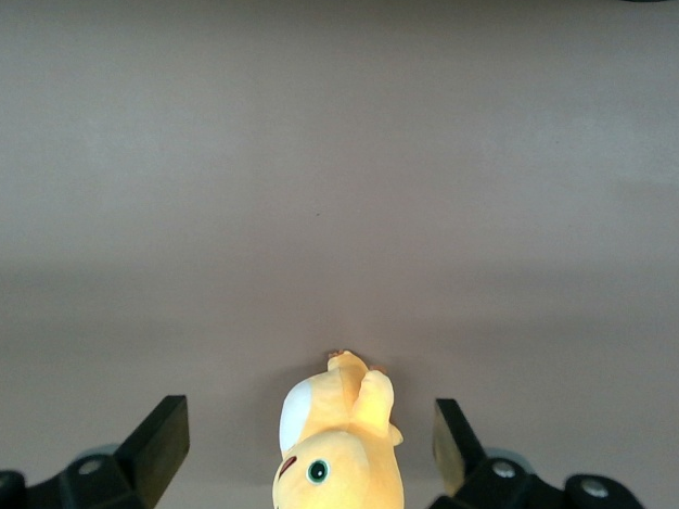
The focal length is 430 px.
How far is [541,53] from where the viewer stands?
498 mm

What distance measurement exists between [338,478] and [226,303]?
0.243 metres

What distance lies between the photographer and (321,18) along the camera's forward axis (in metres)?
0.498

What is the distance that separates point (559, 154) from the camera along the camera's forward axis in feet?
1.677

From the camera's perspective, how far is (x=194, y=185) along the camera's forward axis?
52.7 cm

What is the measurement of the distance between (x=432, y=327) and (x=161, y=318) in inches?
13.51

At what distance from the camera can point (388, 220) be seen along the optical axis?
1.721ft

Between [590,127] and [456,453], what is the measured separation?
0.516 m

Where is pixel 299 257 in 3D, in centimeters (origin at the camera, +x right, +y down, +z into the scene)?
(-4.9, 0.4, 53.5)

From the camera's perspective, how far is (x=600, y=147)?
0.510 m

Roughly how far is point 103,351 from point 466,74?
566mm

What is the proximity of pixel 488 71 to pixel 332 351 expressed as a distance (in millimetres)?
387

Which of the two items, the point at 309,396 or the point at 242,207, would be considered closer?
the point at 309,396

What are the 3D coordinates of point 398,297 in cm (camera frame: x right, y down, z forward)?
(7.4, 5.4, 53.6)

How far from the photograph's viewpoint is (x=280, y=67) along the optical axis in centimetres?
50.5

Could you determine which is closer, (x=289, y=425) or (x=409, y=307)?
(x=289, y=425)

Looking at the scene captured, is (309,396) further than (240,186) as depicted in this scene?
No

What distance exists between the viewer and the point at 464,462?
0.359ft

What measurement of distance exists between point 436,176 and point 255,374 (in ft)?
1.108

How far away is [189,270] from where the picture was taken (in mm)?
542

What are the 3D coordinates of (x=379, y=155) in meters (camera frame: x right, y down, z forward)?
(0.048, -0.119, 0.514)
